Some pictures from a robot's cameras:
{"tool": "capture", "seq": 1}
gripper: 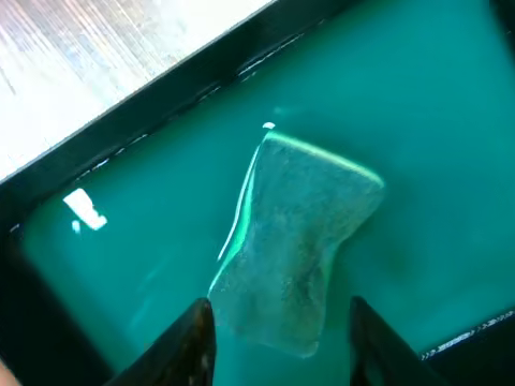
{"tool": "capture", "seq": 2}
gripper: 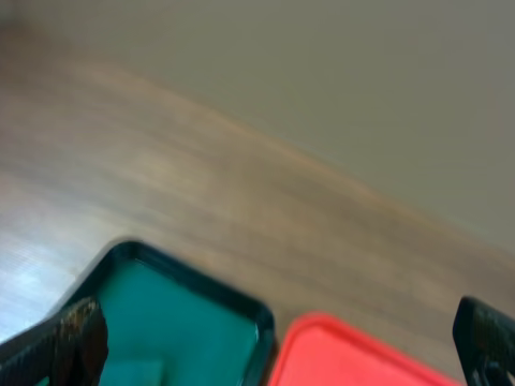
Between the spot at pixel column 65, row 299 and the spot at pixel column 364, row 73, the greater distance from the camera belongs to the spot at pixel column 364, row 73.
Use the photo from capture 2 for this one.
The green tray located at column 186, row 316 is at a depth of 14.7 in.
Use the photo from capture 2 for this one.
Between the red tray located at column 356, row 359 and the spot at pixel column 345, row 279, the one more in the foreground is the red tray located at column 356, row 359.
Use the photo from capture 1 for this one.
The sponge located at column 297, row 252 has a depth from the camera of 6.0 in.
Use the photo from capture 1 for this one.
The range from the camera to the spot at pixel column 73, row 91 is 6.9 in.
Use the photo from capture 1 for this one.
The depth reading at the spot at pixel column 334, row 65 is 6.4 in.
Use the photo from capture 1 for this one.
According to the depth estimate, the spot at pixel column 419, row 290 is 6.9 in from the camera.
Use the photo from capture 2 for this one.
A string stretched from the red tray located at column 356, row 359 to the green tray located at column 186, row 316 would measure 7.9 in.
